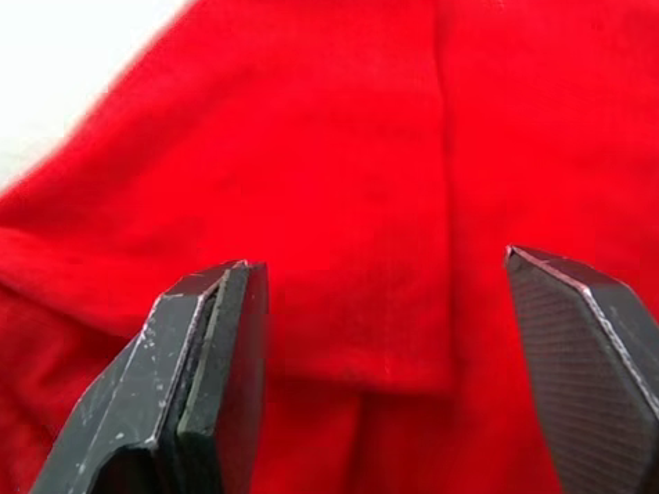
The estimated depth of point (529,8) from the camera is 16.0 centimetres.
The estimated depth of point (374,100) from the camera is 15.0 centimetres.
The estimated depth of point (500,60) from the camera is 15.0 centimetres.
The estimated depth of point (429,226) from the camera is 13.3 centimetres.
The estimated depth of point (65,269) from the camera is 11.5 centimetres.
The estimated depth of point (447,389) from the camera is 10.8 centimetres.
